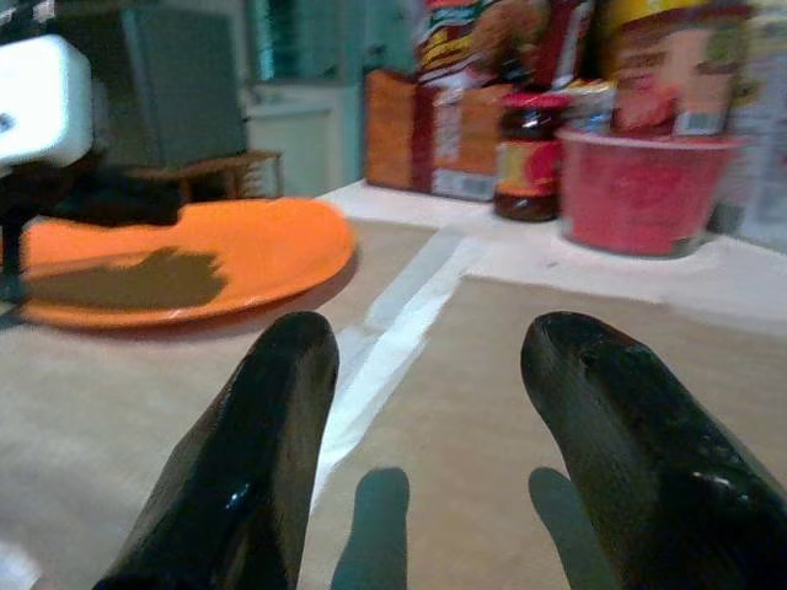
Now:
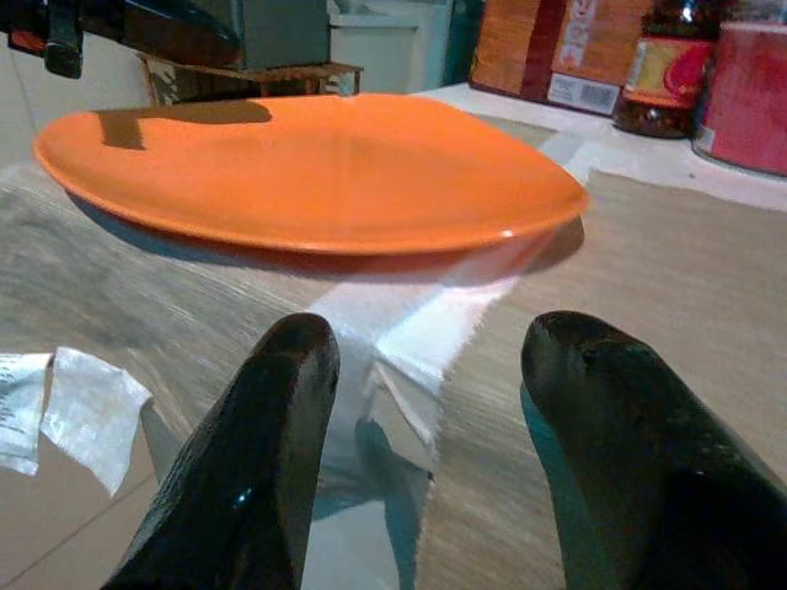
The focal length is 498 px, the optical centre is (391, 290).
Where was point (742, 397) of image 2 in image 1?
[540, 532]
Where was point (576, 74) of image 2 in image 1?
[455, 169]
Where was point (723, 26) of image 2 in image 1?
[557, 135]
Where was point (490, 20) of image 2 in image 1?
[374, 126]
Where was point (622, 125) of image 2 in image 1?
[500, 211]
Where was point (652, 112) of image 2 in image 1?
[521, 201]
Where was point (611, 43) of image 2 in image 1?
[480, 142]
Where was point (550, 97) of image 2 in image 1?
[437, 189]
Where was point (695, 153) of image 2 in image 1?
[559, 237]
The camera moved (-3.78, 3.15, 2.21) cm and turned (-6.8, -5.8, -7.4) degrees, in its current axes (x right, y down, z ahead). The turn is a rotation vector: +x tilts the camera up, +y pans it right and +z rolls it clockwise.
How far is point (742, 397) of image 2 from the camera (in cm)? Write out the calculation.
In image 1: (540, 532)
Lens distortion: small
Corrected for the turn = (540, 532) rotated by (6.8, 5.8, 7.4) degrees = (559, 489)
Shift in x = 559 - 742 = -183 px
Pixels from centre = 559 - 391 = 168 px
Depth = (focal length · move right - pixels from centre · move ahead) / shift = (498 · (-3.78) - 168 · 2.21) / (-183) = (-1882.44 - 371.28) / (-183) = -2253.72 / (-183) = 12.3 cm
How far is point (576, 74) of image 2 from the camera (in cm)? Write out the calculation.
In image 1: (455, 169)
Lens distortion: small
Corrected for the turn = (455, 169) rotated by (6.8, 5.8, 7.4) degrees = (530, 114)
Shift in x = 530 - 576 = -46 px
Pixels from centre = 530 - 391 = 139 px
Depth = (focal length · move right - pixels from centre · move ahead) / shift = (498 · (-3.78) - 139 · 2.21) / (-46) = (-1882.44 - 307.19) / (-46) = -2189.63 / (-46) = 47.6 cm
